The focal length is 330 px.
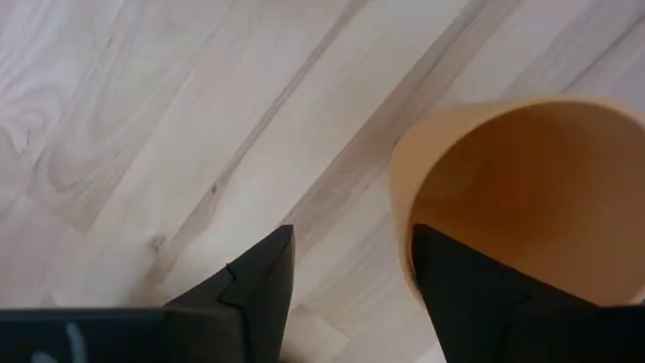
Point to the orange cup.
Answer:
(524, 192)

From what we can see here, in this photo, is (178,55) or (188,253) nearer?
(178,55)

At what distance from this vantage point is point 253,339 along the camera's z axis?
65 millimetres

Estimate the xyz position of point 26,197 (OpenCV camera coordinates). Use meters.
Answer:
(-0.195, 0.008, 0.211)

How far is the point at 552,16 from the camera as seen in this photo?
0.178 m

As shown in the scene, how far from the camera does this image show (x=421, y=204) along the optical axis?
201mm

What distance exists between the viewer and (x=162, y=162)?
0.667ft

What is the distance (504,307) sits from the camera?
60 millimetres

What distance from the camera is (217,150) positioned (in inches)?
7.91

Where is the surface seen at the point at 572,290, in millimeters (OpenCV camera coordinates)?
(86, 37, 112)

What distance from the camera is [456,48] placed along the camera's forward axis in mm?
183

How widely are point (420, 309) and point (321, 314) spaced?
0.071 metres

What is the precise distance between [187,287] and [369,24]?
0.685 feet

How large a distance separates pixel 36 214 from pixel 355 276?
0.218 m

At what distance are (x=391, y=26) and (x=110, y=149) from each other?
18.4 cm

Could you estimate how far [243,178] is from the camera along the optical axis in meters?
0.206

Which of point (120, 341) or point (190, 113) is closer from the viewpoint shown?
point (120, 341)
